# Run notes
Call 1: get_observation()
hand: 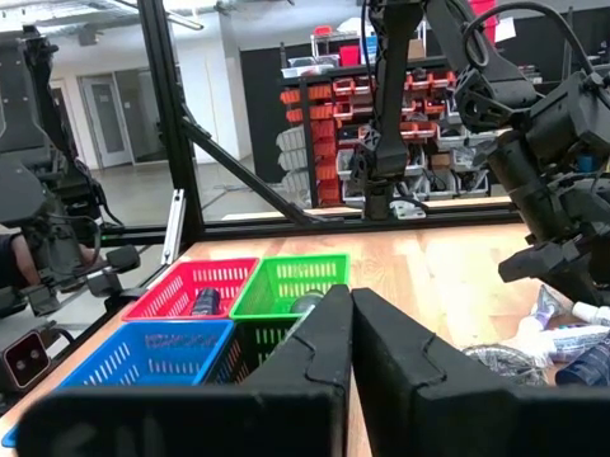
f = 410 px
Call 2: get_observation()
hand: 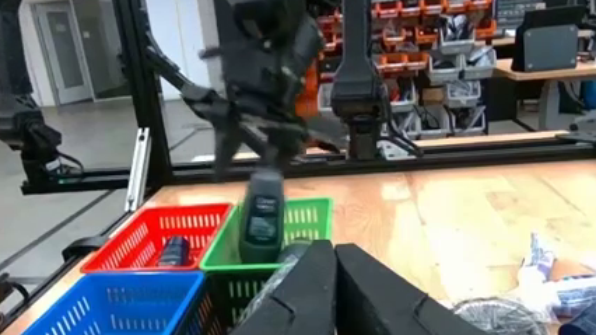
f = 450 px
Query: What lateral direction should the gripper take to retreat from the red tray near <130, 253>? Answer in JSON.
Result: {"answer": "right"}
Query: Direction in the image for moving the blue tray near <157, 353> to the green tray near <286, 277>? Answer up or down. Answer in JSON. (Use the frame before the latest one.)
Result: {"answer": "up"}
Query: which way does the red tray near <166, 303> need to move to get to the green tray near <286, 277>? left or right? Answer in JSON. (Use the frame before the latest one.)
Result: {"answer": "right"}
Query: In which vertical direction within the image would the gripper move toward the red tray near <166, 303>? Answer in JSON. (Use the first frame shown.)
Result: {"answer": "down"}
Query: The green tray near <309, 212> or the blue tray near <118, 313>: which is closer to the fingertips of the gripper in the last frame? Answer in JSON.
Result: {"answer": "blue tray"}
